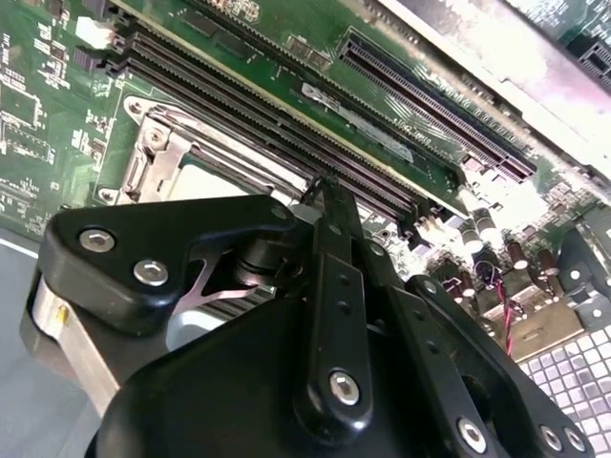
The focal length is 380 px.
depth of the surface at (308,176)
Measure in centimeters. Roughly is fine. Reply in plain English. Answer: It's about 17 centimeters away.
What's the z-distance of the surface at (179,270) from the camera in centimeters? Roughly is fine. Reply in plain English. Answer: Roughly 8 centimeters from the viewpoint.
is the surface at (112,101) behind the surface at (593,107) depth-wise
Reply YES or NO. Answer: YES
